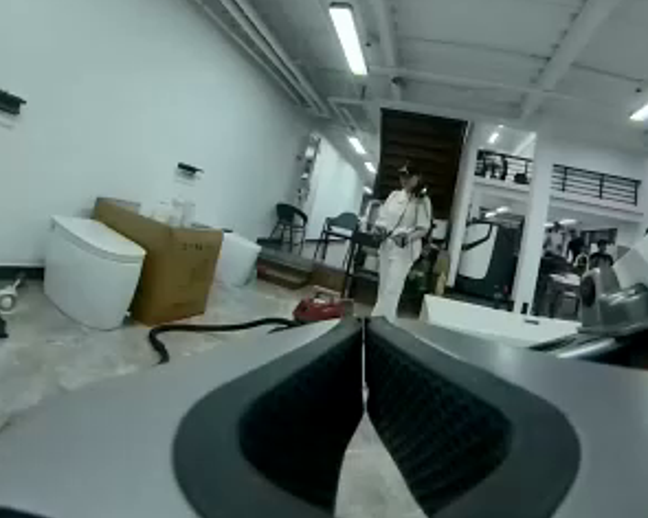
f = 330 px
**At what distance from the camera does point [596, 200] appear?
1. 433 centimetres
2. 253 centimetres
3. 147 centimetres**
1.

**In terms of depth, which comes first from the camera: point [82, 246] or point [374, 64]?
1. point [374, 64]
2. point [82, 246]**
2.

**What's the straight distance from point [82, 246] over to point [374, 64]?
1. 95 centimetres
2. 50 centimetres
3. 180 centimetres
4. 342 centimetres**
4.

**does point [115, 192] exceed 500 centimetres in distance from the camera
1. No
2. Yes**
1.

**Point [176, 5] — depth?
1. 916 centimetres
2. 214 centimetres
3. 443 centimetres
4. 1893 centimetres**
2.

